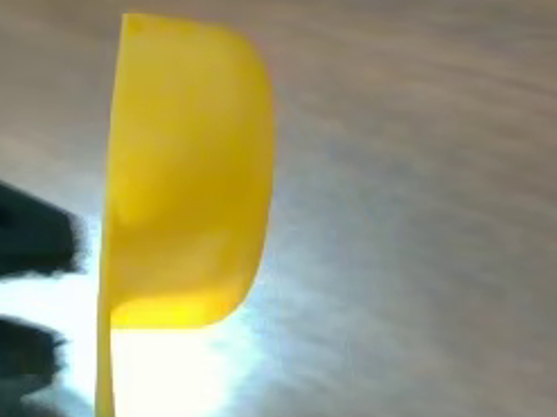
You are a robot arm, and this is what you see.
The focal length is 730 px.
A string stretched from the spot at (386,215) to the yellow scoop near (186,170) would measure 19 cm.
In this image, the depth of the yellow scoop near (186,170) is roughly 12 cm.
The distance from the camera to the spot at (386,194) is 30 cm.
